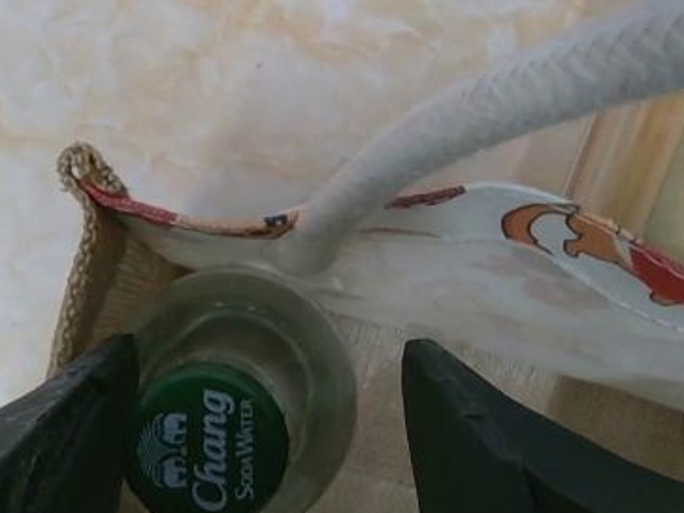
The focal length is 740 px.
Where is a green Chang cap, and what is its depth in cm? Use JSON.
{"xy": [208, 457], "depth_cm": 11.4}
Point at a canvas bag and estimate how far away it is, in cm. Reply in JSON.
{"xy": [505, 268], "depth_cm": 18.5}
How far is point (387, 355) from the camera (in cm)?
28.3
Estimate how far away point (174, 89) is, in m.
0.293
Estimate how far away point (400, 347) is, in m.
0.283
